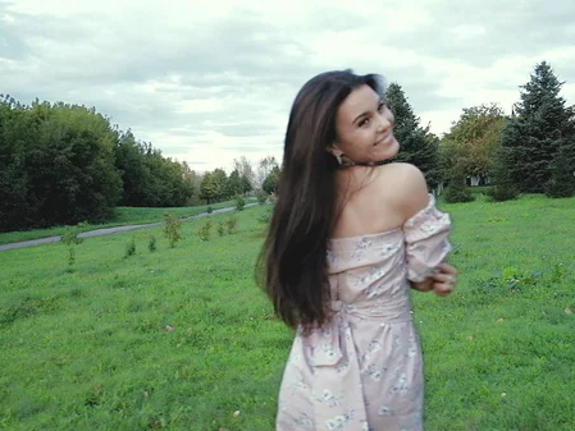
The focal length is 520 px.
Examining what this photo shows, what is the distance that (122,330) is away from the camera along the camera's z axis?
6.63m

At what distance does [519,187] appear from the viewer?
2983cm

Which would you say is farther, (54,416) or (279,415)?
(54,416)

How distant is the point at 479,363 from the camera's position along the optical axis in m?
4.74

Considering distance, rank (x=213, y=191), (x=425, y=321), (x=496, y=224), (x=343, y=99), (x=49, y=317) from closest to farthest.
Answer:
(x=343, y=99) → (x=425, y=321) → (x=49, y=317) → (x=496, y=224) → (x=213, y=191)

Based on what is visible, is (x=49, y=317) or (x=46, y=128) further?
(x=46, y=128)

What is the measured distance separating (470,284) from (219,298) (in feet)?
12.4

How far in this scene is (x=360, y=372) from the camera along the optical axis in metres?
1.55

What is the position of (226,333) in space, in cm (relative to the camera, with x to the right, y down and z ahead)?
(-75, 144, 632)

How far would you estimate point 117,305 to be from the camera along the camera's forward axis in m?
7.99

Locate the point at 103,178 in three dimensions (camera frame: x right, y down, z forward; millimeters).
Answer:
(-14709, -2964, 41227)

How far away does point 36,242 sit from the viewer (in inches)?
904

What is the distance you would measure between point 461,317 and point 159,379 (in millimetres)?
3591

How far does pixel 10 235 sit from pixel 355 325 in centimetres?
2776

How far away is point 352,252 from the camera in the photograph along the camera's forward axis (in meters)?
1.56

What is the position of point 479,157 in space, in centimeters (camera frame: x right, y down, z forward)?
(1662, -499, 4484)

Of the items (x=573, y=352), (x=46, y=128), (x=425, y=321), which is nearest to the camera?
(x=573, y=352)

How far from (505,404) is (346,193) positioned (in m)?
3.15

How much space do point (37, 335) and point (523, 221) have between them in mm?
13676

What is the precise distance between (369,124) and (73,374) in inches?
188

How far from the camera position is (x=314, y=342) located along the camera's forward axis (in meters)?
1.62

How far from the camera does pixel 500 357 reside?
4.85 meters

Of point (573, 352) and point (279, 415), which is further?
point (573, 352)
